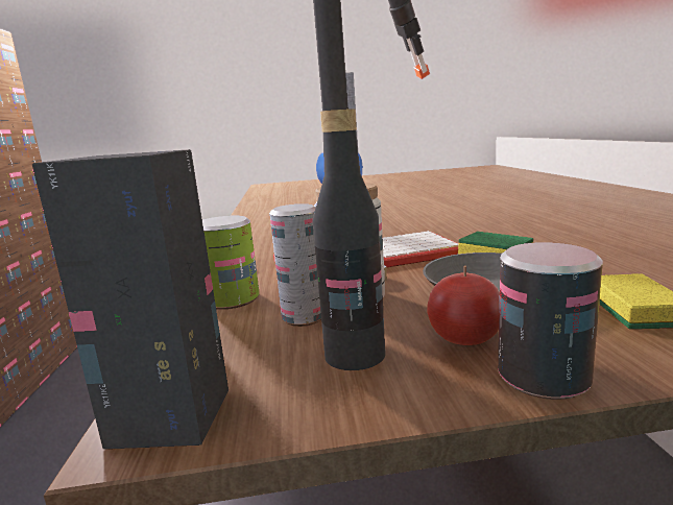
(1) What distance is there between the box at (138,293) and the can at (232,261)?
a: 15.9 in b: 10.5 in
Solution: b
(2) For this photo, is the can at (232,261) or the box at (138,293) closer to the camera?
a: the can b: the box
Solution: b
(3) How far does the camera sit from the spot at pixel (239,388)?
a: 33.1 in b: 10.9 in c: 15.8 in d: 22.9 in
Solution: c
